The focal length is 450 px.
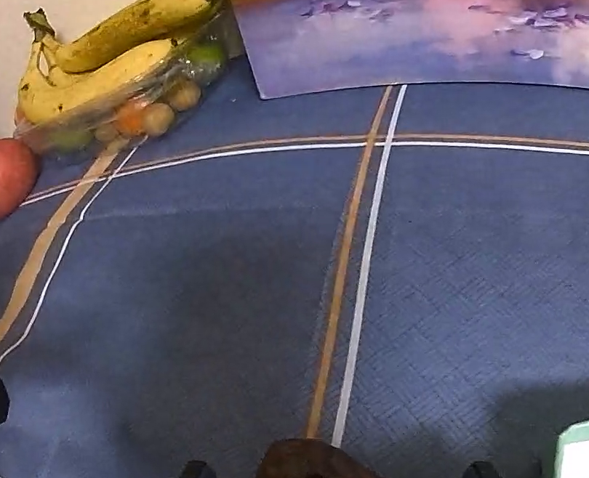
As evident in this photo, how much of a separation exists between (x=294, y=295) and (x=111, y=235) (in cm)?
13.6

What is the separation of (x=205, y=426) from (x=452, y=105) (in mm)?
209

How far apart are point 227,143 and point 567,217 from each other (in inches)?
7.72

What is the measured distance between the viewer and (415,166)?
0.678 feet

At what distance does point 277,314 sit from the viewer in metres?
0.175

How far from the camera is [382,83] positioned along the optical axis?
27.2 centimetres

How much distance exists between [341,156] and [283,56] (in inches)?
3.97

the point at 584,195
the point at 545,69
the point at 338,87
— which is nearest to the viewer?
the point at 584,195

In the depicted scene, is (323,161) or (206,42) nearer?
(323,161)

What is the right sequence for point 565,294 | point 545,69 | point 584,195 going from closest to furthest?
point 565,294
point 584,195
point 545,69

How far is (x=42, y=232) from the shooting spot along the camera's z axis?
0.974 ft

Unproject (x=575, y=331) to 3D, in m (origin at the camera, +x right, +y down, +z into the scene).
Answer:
(0.097, 0.027, 0.130)

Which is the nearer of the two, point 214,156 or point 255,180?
point 255,180

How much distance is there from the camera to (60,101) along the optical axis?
1.022ft

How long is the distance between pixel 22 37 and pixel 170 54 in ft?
0.795

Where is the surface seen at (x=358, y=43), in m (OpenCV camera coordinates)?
(0.036, -0.125, 0.260)

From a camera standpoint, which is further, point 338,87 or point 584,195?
point 338,87

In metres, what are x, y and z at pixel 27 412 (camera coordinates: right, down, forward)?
(-0.141, 0.080, 0.189)

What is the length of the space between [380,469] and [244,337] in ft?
0.247

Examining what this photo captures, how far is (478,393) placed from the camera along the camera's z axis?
0.129 meters

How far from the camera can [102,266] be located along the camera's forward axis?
23.7 centimetres

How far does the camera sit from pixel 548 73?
0.227 m

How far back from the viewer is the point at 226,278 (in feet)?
0.646
